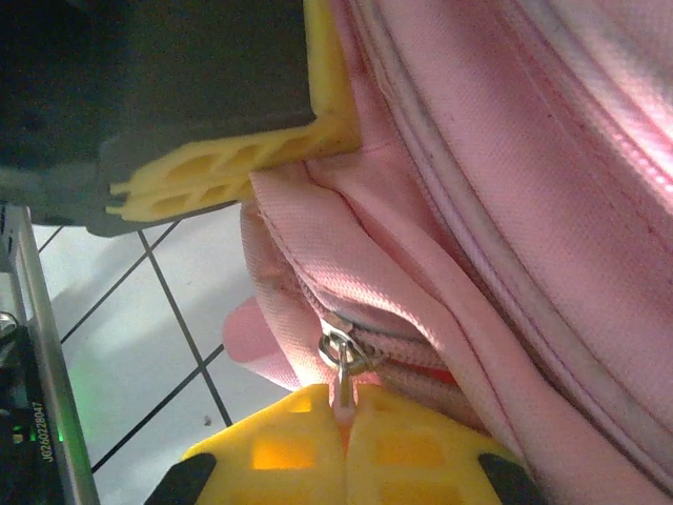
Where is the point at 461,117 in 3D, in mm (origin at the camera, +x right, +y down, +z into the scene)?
(25, -28, 84)

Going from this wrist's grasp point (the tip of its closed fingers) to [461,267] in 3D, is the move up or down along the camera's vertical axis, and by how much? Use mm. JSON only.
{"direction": "up", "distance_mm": 32}

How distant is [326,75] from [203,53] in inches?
0.99

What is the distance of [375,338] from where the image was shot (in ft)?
0.27

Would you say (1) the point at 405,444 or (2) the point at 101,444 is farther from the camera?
(2) the point at 101,444

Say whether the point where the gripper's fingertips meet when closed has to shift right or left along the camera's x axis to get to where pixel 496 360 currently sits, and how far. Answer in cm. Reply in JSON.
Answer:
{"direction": "right", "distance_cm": 2.6}

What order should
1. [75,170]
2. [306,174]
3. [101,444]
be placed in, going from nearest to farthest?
[75,170]
[306,174]
[101,444]

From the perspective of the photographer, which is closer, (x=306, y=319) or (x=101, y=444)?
(x=306, y=319)

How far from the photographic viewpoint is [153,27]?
6.2 cm

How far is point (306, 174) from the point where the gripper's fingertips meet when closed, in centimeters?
5.5

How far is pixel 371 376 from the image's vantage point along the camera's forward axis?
9.0 centimetres

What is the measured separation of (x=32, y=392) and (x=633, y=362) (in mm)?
349

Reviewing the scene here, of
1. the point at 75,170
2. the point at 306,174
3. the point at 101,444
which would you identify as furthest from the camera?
the point at 101,444

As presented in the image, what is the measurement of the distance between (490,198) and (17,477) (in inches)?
12.42

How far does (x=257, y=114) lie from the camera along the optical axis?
7.1 centimetres

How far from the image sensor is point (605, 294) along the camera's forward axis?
0.228 ft

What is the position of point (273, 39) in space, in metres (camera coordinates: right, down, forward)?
(-0.011, -0.040, 0.076)

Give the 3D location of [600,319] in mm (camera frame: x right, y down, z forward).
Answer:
(44, 10, 69)

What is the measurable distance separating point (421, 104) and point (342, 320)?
0.05 metres

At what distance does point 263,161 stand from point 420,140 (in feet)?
0.11

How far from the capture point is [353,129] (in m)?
0.10

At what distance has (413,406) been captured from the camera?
78mm

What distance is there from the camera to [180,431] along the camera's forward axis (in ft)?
0.76

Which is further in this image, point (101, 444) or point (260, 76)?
point (101, 444)

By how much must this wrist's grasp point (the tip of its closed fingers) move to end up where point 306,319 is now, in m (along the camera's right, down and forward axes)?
(-0.009, -0.019, 0.010)

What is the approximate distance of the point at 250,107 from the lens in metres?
0.07

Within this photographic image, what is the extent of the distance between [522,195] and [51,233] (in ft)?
1.29
